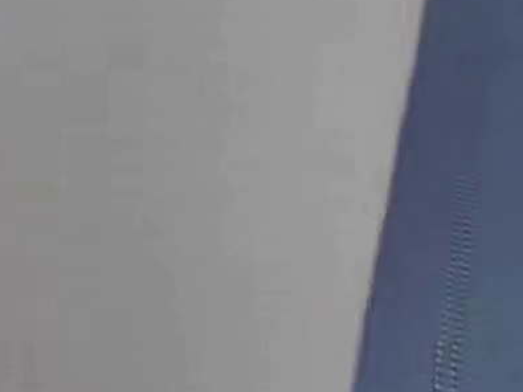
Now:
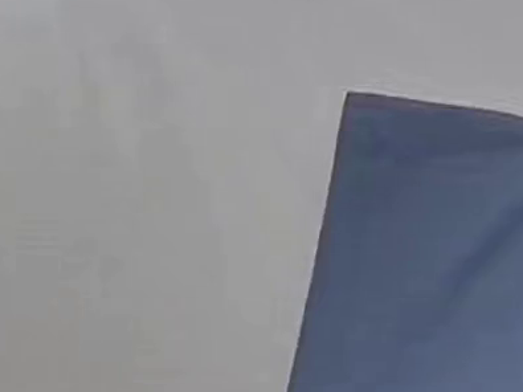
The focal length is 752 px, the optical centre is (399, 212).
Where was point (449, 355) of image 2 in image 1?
out of view
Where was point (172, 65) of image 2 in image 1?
out of view
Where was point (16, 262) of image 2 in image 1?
out of view
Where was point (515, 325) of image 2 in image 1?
out of view
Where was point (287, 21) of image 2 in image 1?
out of view
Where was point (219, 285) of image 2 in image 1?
out of view
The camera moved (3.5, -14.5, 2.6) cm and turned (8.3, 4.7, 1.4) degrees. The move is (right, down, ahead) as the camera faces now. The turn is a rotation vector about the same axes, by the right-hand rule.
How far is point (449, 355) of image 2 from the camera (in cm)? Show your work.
Match in image 1: out of view, so can't triangulate
Depth ≈ 28.8 cm
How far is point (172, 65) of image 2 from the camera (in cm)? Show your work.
Match in image 1: out of view, so can't triangulate
Depth ≈ 45.0 cm
